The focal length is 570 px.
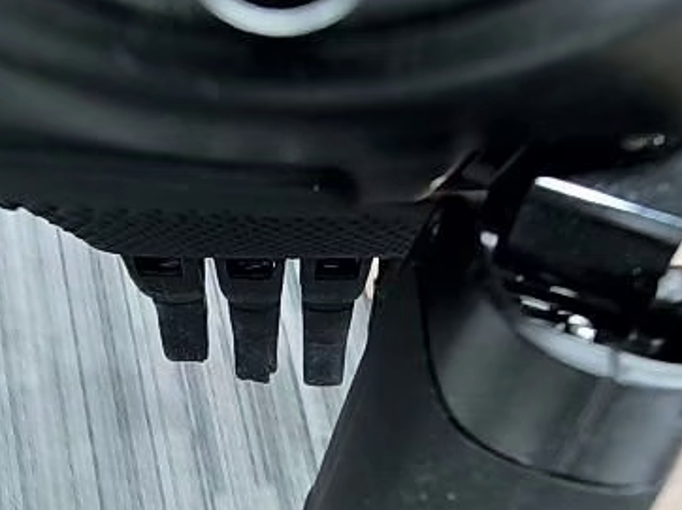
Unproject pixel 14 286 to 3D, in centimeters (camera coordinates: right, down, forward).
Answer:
(-34.5, 3.4, 58.8)

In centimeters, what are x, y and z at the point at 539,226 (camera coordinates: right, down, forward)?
(1.9, -0.2, 5.6)

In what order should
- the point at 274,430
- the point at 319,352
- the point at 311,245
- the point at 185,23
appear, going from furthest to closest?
the point at 274,430, the point at 319,352, the point at 311,245, the point at 185,23

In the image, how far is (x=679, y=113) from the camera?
0.183 ft

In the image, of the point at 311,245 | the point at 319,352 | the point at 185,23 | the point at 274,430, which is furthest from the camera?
the point at 274,430

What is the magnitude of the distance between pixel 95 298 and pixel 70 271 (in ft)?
0.128

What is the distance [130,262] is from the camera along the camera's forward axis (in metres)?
0.123

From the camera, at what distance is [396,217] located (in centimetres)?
7.4

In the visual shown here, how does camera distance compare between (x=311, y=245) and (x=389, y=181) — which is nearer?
(x=389, y=181)

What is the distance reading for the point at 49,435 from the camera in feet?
1.766

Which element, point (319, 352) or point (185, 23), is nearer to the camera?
point (185, 23)

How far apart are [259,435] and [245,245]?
0.593 meters

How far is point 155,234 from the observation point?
0.088 meters

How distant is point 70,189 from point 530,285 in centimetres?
5.0

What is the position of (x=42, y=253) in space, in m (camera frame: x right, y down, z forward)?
(-0.326, -0.002, 0.617)

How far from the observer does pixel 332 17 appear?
0.162 ft

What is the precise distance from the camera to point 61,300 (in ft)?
1.977

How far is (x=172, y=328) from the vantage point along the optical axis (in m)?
0.169

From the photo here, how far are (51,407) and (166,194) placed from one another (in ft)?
1.912

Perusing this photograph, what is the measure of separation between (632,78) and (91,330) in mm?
632

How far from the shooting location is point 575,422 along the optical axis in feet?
0.163

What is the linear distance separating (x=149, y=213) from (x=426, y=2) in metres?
0.049
